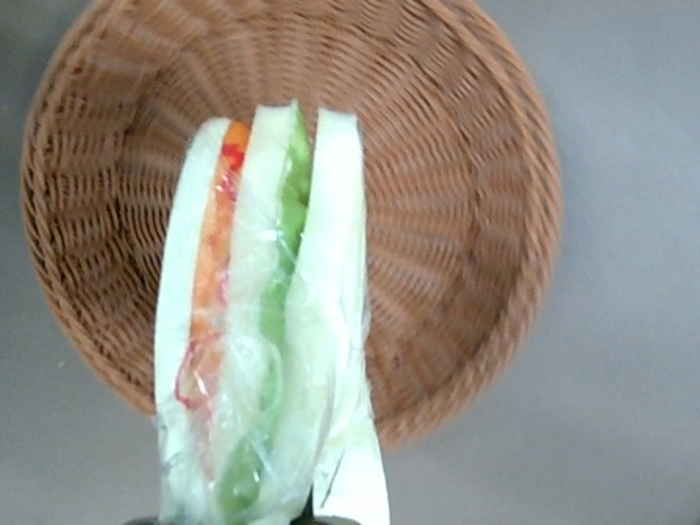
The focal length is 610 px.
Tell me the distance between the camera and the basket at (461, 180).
0.354 m

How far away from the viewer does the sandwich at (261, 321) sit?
0.137 m

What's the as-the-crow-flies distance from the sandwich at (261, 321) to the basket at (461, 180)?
0.240 m

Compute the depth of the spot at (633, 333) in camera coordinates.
0.384 m

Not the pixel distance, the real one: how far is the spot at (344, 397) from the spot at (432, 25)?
0.226 m

